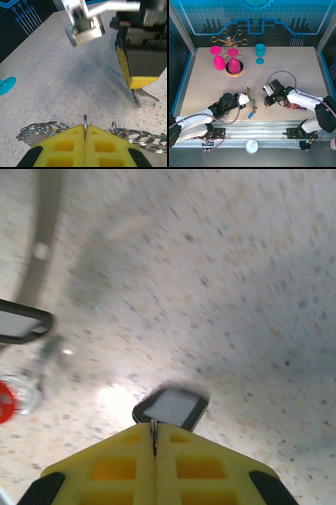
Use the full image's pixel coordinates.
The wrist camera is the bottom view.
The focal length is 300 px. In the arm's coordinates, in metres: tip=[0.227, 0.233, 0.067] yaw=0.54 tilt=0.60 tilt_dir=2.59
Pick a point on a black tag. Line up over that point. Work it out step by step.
Black tag: pixel (171, 406)
Spot straight below the gripper: (184, 411)
Error right in the picture: about -0.007 m
Error up in the picture: about 0.002 m
Picture right, in the arm's axes = (cos(yaw), sin(yaw)) = (cos(0.54), sin(0.54)) = (0.858, 0.514)
Picture up, in the arm's axes = (-sin(yaw), cos(yaw)) = (-0.514, 0.858)
Move = error right * picture right + error up * picture up = -0.007 * (0.858, 0.514) + 0.002 * (-0.514, 0.858) = (-0.007, -0.002) m
Target = tip + move = (0.227, 0.233) + (-0.007, -0.002) = (0.220, 0.231) m
Distance to move = sqrt((-0.007)^2 + (-0.002)^2) = 0.007 m
Lined up before the move (within 0.02 m)? 0.007 < 0.02, so yes
